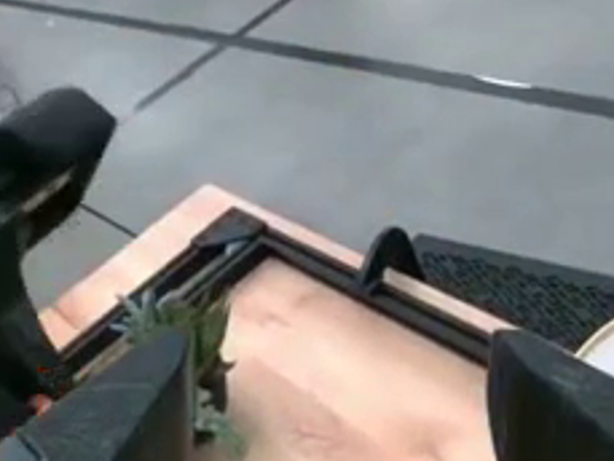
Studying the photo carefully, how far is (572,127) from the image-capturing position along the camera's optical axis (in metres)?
2.213

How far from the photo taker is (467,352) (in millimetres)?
669

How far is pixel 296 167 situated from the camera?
2.491 metres

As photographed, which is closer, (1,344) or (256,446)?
(1,344)

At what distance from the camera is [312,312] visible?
77.4cm

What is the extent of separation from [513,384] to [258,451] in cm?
59.9

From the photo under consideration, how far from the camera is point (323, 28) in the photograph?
3153mm

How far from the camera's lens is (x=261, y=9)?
3.444 metres

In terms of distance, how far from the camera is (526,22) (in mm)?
2677

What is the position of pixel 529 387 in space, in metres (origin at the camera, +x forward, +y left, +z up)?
(0.091, -0.023, -0.016)

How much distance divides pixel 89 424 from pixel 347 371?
63.9cm

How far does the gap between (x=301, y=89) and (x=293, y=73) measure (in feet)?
0.407

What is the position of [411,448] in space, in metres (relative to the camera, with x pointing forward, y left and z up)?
(0.629, -0.073, -0.156)

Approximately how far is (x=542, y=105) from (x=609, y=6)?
0.502 metres

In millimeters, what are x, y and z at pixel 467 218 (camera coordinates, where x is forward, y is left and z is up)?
(2068, -371, 28)

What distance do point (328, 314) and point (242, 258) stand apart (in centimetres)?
13.0

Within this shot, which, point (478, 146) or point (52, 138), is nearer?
point (52, 138)

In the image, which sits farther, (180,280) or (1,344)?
(180,280)

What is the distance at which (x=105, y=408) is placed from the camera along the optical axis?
8.1 cm

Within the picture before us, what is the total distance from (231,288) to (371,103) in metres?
1.848

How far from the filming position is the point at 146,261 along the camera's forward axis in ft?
3.050

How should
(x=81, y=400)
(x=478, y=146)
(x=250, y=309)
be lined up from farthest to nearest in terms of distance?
1. (x=478, y=146)
2. (x=250, y=309)
3. (x=81, y=400)

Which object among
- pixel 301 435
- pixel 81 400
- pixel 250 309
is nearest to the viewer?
pixel 81 400
